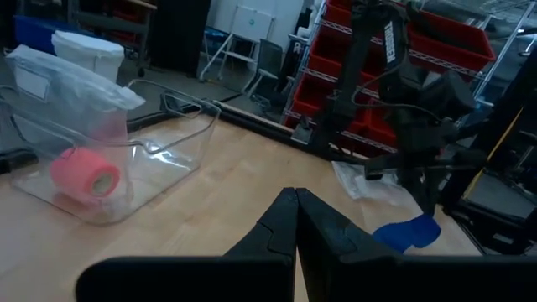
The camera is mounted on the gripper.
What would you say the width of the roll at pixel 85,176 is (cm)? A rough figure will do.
Approx. 7 centimetres.
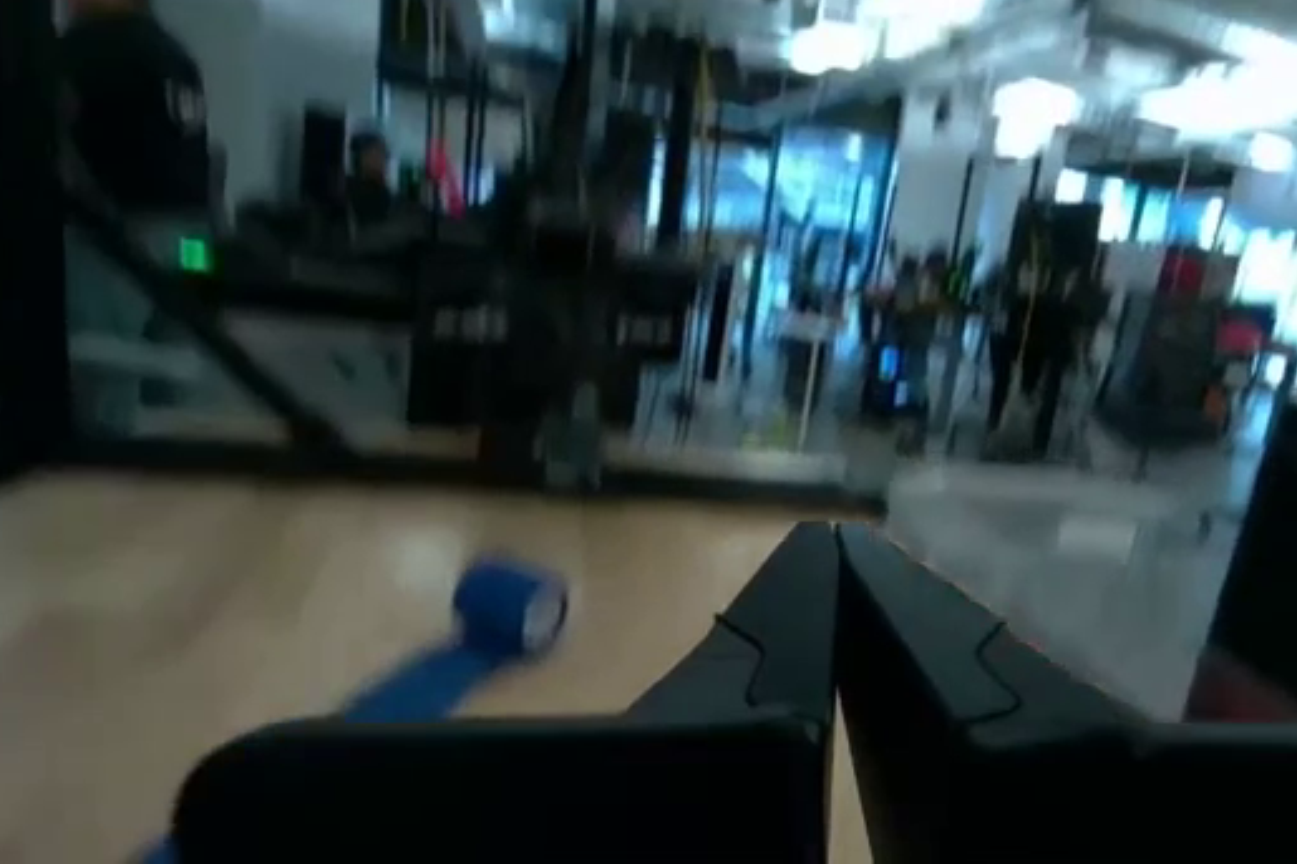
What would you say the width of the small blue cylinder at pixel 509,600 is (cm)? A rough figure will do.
Approx. 7 centimetres.
